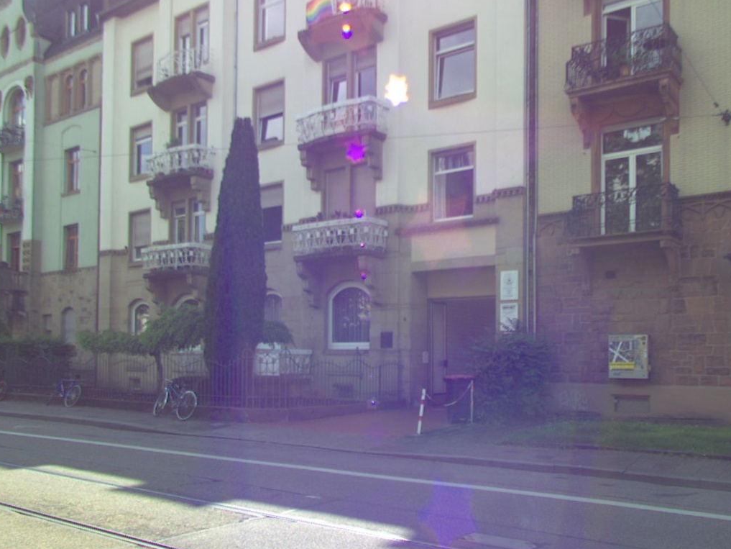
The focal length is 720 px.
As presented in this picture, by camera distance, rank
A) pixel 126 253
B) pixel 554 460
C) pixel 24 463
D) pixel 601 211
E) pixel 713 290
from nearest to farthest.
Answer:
pixel 24 463, pixel 554 460, pixel 713 290, pixel 601 211, pixel 126 253

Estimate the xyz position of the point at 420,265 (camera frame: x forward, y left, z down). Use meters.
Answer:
(20.71, -1.58, -0.21)

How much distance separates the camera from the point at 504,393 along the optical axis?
1587cm

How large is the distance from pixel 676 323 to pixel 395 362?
25.1ft

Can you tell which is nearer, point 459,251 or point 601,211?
point 601,211

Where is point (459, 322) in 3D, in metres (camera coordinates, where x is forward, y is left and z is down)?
(23.13, -3.03, 1.53)

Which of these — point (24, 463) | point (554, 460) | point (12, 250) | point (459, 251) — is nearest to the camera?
point (24, 463)

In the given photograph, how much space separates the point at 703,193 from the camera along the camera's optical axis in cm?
1659

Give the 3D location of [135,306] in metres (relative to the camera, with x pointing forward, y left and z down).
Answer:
(29.74, 9.57, 1.33)

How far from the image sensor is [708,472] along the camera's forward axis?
32.2 ft

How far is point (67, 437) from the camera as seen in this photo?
14.1 meters

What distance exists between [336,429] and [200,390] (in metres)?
7.29

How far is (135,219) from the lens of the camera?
30.2 metres

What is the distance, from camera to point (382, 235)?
21.5 metres

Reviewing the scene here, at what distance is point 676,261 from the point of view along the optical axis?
53.8 ft

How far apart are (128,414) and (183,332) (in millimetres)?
2558

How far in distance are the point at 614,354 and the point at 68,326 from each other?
81.6 ft

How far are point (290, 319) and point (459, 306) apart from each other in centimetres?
565

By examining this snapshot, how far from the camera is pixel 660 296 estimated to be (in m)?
16.9

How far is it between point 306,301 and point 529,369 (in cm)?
862

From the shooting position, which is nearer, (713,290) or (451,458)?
(451,458)

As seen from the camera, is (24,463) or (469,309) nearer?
(24,463)

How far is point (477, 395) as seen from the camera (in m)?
16.0
